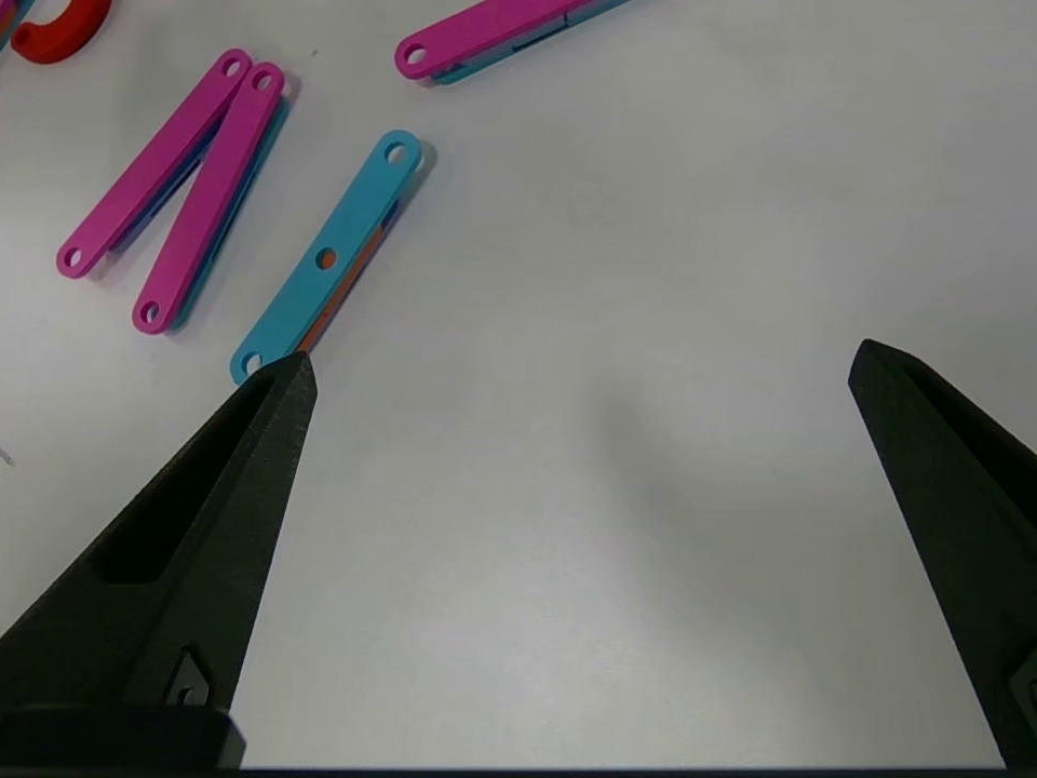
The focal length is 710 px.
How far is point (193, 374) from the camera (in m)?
0.295
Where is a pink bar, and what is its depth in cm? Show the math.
Location: (175, 142)
Opposite edges: (65, 274), (248, 54)
Apparent span = sqrt((248 - 65)^2 + (274 - 54)^2) = 286 px
Physical span ≈ 12.9 cm
Depth = focal length * physical span / apparent span = 710 * 12.9 / 286 = 32.0 cm
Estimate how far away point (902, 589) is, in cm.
20.5
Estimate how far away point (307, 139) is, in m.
0.307
